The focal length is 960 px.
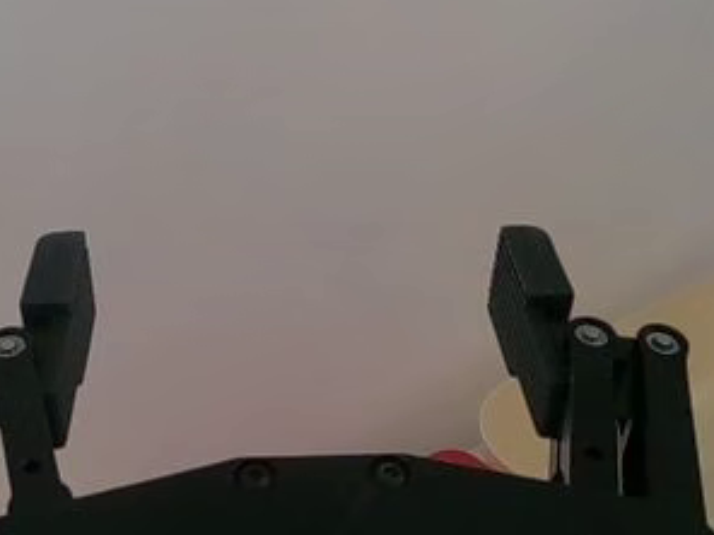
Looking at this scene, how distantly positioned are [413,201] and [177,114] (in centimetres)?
15.8

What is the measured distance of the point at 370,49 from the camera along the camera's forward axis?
489 millimetres

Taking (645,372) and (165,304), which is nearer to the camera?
(645,372)

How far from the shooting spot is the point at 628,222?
0.658 meters

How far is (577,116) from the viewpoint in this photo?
596 mm

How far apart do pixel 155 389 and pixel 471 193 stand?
215 millimetres

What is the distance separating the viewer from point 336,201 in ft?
1.667

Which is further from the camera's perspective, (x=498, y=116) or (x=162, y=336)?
(x=498, y=116)

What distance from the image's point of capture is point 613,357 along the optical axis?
0.154 metres

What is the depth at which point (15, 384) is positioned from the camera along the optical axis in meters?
0.145

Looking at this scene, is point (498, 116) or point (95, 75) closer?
point (95, 75)

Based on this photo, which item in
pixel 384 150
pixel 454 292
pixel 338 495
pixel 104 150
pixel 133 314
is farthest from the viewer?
pixel 454 292

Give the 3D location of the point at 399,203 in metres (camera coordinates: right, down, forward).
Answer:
(0.023, -0.036, 0.535)

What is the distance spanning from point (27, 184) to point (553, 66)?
31.9 centimetres

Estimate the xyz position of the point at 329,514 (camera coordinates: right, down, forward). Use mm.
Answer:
(-3, 27, 110)

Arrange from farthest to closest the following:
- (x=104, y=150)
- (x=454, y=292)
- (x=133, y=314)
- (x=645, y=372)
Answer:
1. (x=454, y=292)
2. (x=133, y=314)
3. (x=104, y=150)
4. (x=645, y=372)

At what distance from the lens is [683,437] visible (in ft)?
0.477

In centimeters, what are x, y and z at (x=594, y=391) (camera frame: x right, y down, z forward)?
(3.5, 1.8, 14.8)

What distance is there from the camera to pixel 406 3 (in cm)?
49.3

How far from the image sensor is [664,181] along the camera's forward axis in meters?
0.668

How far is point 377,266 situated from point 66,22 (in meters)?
0.225

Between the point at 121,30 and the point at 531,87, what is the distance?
0.260 metres

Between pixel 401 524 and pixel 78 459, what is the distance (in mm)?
394
